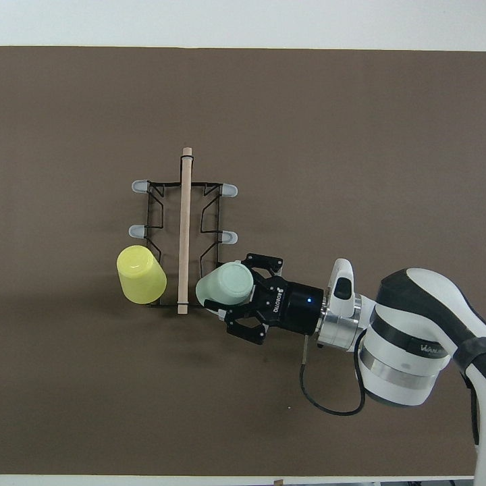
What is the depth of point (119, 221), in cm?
86.6
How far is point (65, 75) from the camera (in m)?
0.891
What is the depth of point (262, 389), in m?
0.826
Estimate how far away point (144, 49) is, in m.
0.895
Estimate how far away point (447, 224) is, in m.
0.858
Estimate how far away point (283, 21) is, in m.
0.912
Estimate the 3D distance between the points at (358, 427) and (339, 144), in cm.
51.9
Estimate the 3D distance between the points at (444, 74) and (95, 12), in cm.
68.9
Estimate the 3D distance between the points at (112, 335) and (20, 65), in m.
0.547
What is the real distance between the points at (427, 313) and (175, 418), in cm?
47.6
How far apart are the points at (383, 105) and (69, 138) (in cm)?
60.4
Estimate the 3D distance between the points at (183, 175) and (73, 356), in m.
0.392
